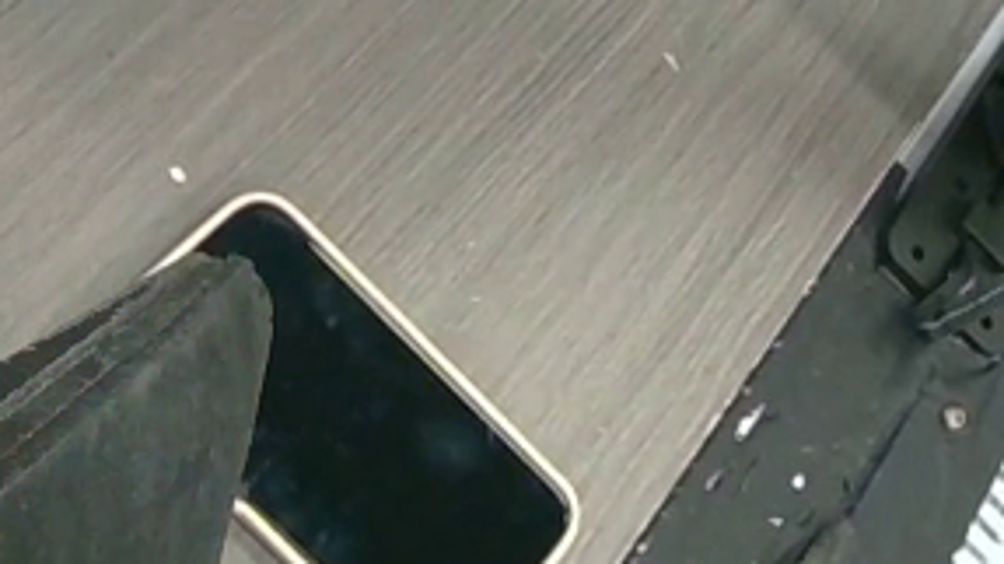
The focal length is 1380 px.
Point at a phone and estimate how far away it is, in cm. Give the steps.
Position in the image: (390, 488)
Edges: (251, 530), (434, 347)
Size in the image = √((434 − 251)² + (530 − 347)²) = 259 px
True size ≈ 7.6 cm
Depth = focal length × true size / size in the image = 1380 × 7.6 / 259 = 40.5 cm
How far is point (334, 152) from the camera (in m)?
0.448
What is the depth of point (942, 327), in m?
0.531
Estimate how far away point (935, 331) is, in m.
0.531
